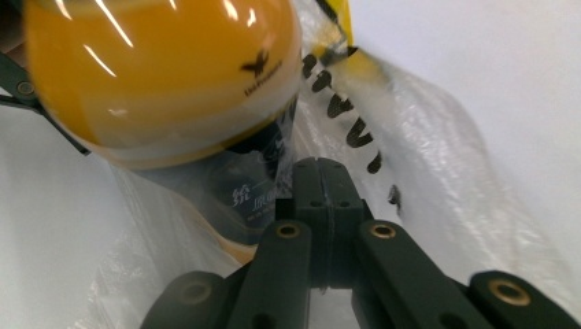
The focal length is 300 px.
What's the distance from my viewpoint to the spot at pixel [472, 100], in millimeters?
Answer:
201 millimeters or so.
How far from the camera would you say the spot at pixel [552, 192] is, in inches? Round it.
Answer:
7 inches or so.
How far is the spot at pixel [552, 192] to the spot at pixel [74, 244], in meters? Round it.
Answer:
Approximately 0.28 meters.
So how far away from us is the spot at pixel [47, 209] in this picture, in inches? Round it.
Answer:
Estimated at 8 inches.
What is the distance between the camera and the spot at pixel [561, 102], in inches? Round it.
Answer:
The depth is 8 inches.
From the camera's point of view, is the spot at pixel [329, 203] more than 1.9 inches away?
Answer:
Yes
